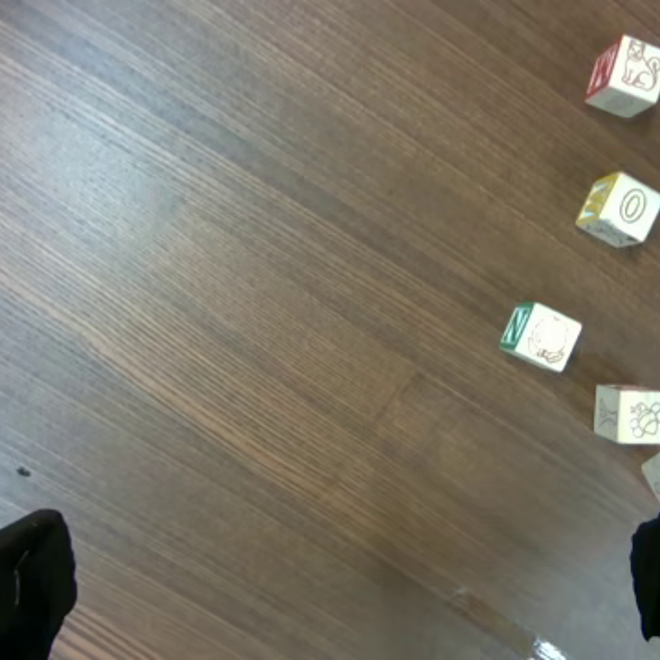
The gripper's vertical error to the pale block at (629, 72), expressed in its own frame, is 2.2 inches up.
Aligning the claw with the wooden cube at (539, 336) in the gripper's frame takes 3.8 inches right and 3.0 inches down.
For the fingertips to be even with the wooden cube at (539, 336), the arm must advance 8.8 inches.
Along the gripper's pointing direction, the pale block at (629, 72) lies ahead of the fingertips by 11.4 inches.
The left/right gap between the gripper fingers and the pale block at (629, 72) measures 5.8 inches right.
